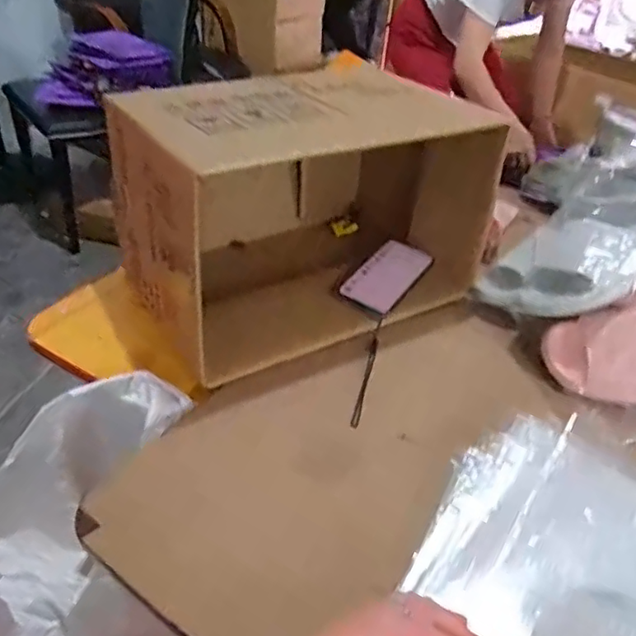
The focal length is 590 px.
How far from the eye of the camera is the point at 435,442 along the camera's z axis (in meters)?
0.625

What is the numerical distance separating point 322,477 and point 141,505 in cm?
17.8

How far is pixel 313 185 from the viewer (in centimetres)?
94.0

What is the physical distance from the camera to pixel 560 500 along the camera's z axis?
55.4 centimetres

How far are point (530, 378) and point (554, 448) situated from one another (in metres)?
0.112

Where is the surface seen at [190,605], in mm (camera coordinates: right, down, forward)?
(-116, 262, 536)

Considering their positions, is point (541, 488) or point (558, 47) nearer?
point (541, 488)

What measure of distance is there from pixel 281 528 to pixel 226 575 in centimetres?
6.7

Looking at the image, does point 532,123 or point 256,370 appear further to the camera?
point 532,123

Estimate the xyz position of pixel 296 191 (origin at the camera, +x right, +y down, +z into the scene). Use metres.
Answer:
(-0.033, -0.200, 0.930)

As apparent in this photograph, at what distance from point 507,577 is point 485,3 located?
5.889ft

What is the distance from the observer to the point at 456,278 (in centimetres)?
82.0

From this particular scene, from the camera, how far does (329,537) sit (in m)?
0.585

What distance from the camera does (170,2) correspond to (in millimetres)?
2031

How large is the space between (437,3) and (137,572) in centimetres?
203.9

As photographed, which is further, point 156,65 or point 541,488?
point 156,65

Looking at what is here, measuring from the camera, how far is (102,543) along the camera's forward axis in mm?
518

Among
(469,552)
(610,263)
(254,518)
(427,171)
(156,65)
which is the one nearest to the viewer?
(469,552)

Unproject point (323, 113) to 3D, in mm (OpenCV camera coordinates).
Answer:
(7, -267, 769)

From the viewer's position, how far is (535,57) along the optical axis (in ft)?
6.669

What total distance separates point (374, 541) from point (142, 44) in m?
2.007

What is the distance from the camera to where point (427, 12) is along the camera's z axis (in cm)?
206.8

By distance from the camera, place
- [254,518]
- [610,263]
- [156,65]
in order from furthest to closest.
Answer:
[156,65], [610,263], [254,518]
